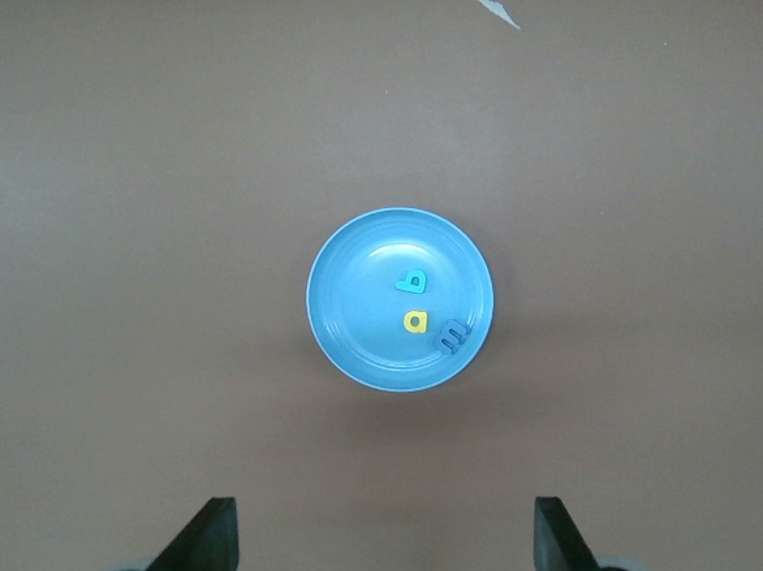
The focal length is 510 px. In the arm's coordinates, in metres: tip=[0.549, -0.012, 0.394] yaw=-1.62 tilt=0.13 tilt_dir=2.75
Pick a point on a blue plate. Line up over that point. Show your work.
Blue plate: pixel (399, 298)
Going straight down, the gripper lands at: (425, 299)
Gap right in the picture ≈ -0.028 m
Gap up in the picture ≈ 0.003 m
Picture right, in the arm's axes = (cos(yaw), sin(yaw)) = (cos(-1.62), sin(-1.62)) = (-0.049, -0.999)
Picture up, in the arm's axes = (-sin(yaw), cos(yaw)) = (0.999, -0.049)
Move = gap right × picture right + gap up × picture up = -0.028 × (-0.049, -0.999) + 0.003 × (0.999, -0.049) = (0.004, 0.028) m
Goal = tip + move = (0.549, -0.012) + (0.004, 0.028) = (0.553, 0.016) m
Distance to move = √(0.004² + 0.028²) = 0.028 m
Lined up to begin with (within 0.02 m)? 0.028 ≥ 0.02, so no
